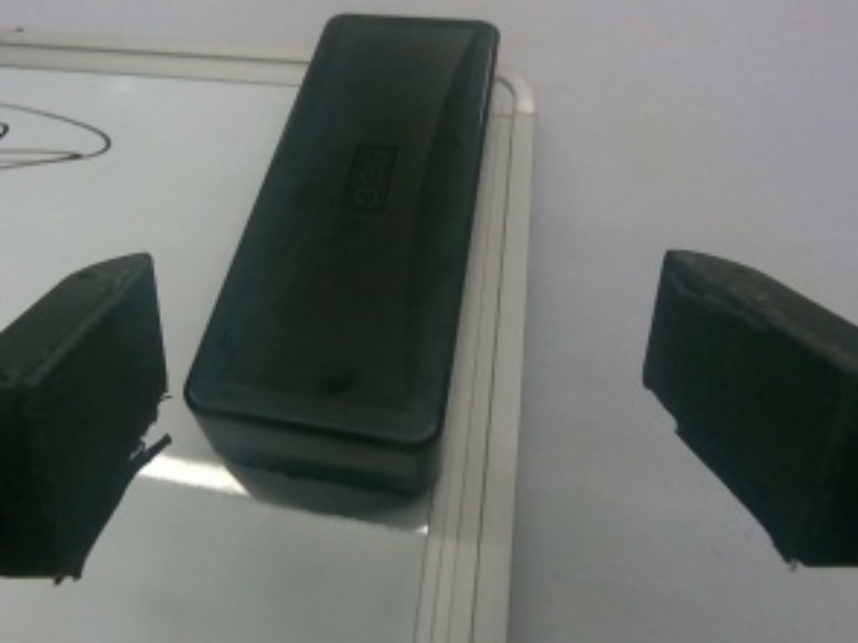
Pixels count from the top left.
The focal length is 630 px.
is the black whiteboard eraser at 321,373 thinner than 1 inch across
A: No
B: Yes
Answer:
A
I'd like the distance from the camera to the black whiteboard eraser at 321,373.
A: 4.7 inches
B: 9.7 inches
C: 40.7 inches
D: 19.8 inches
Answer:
A
